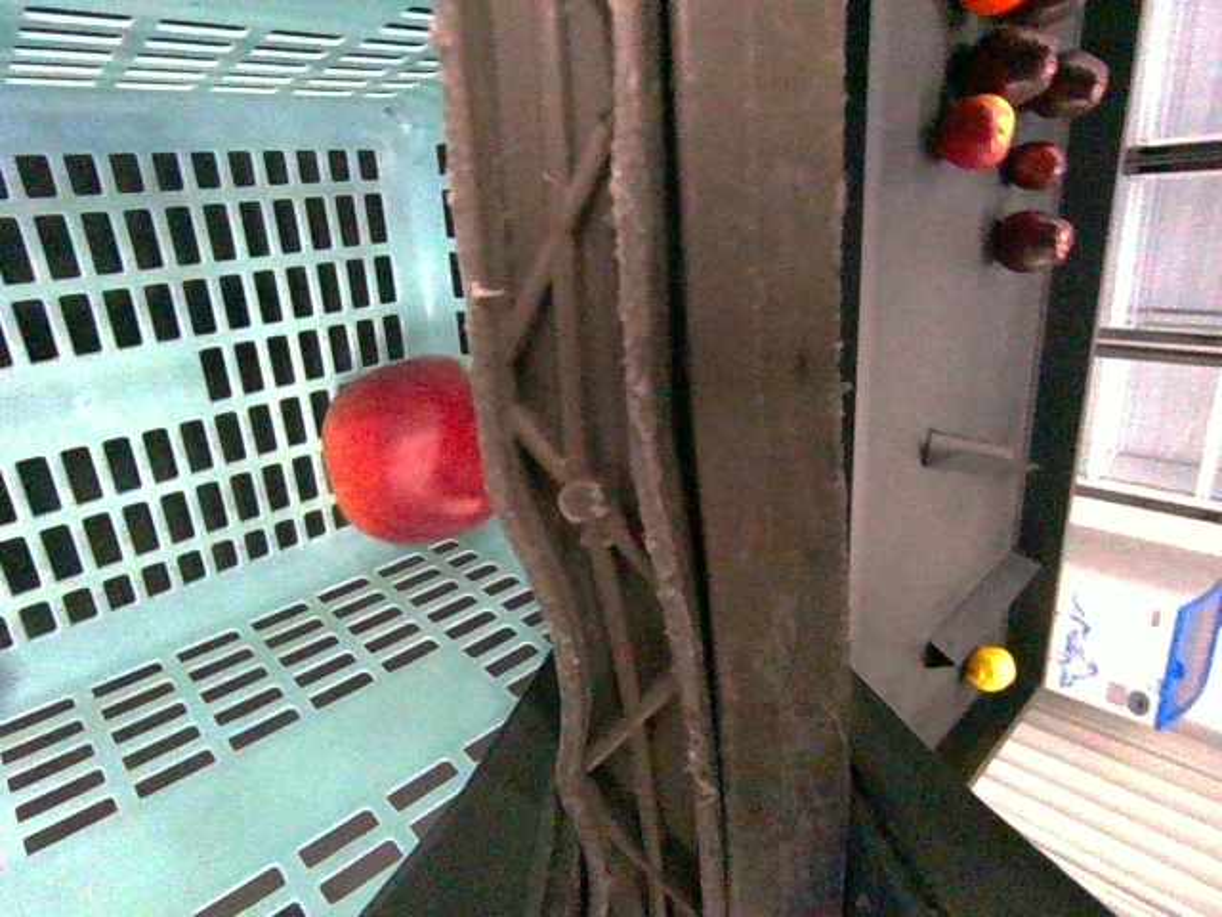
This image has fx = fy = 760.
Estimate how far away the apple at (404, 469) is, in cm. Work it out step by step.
Physical size ≈ 7.7 cm
Opposite edges: (388, 366), (417, 543)
Size in the image = √((417 − 388)² + (543 − 366)²) = 179 px
Depth = focal length × physical size ÷ size in the image = 760 × 7.7 ÷ 179 = 32.7 cm
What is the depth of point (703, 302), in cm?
6.4
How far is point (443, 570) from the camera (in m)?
0.350
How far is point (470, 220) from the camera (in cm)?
6.4
